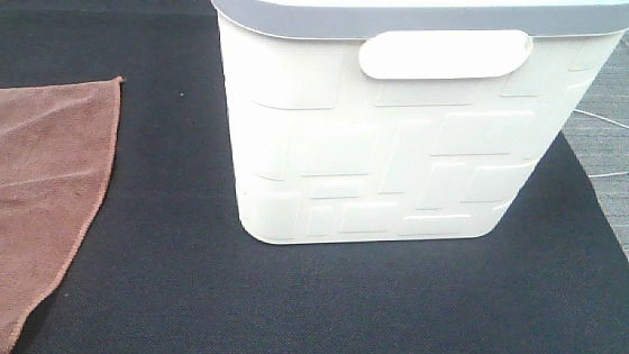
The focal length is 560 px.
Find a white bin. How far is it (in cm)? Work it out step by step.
Position in the image: (406, 145)
Edge pixels: (229, 122), (565, 122)
Span in pixels = 565 - 229 = 336 px
Physical span ≈ 21.4 cm
Depth = focal length × physical span / span in pixels = 560 × 21.4 / 336 = 35.7 cm
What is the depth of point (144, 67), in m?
0.587
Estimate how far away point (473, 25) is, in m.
0.293
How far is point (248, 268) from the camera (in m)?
0.438
